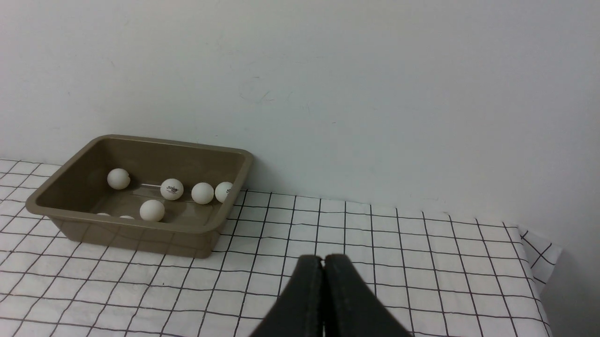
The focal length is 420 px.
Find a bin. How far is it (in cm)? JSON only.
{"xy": [178, 159], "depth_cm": 79.4}
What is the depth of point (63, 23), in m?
0.687
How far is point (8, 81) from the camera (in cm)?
77.1
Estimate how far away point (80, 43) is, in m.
0.704
